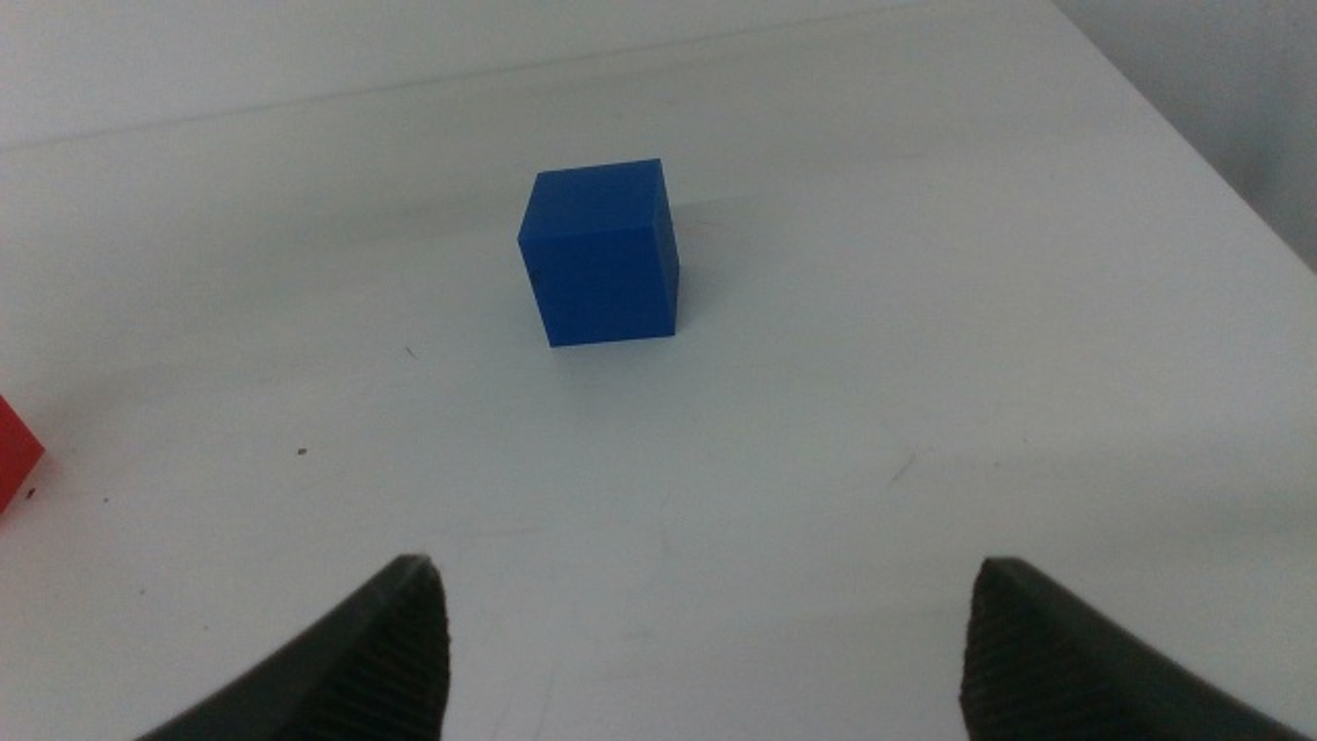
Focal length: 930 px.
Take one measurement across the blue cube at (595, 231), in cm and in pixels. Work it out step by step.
Real span ≈ 7.0 cm
Edges: (589, 168), (608, 342)
Apparent span = √((608 - 589)² + (342 - 168)²) = 175 px
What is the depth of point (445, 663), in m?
0.117
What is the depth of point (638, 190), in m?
0.352
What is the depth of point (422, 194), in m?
0.497
